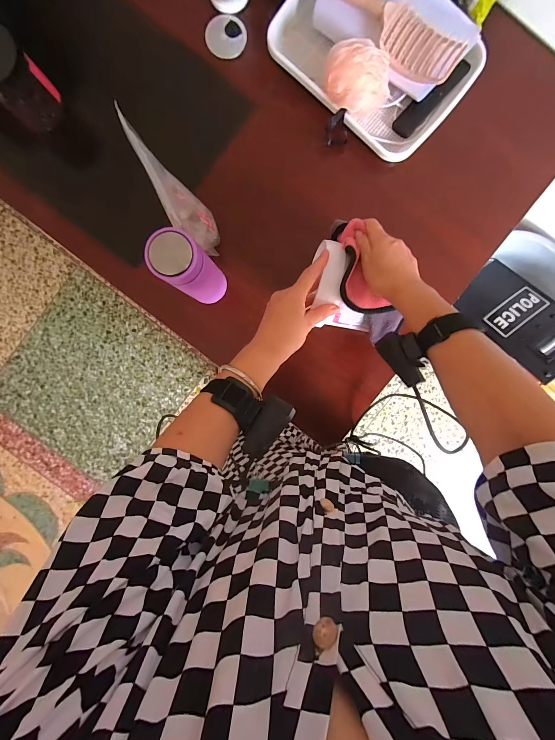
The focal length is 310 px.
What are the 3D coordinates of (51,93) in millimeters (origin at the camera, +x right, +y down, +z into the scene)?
(-364, -450, 499)

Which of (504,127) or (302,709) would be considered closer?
(302,709)

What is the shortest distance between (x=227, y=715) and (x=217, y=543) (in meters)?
0.14

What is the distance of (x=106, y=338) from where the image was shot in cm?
132.4

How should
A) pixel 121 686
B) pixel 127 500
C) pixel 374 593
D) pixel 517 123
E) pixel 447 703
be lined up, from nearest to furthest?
pixel 447 703 → pixel 121 686 → pixel 374 593 → pixel 127 500 → pixel 517 123

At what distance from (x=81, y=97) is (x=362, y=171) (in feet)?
1.91

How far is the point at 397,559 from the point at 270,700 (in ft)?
0.38

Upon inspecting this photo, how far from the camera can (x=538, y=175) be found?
1.605 feet

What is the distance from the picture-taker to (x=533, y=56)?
53.9 centimetres

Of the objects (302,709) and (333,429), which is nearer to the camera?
(302,709)

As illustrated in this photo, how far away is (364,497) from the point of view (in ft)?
1.07

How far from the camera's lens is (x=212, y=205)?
530 millimetres

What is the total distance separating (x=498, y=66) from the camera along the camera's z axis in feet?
1.78

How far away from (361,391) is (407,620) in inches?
16.18

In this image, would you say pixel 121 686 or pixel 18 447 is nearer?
pixel 121 686

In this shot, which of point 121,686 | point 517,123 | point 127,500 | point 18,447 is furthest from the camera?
point 18,447

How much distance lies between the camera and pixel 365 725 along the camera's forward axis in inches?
5.77

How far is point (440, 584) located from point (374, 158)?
60.8 cm

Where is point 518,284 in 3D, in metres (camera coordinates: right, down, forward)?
(0.726, -0.259, 0.911)

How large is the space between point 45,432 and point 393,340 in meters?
1.54

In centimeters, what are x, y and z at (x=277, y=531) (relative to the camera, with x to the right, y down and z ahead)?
(0.1, 12.9, 25.4)

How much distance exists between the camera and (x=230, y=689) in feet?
0.53

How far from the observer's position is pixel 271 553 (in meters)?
0.23
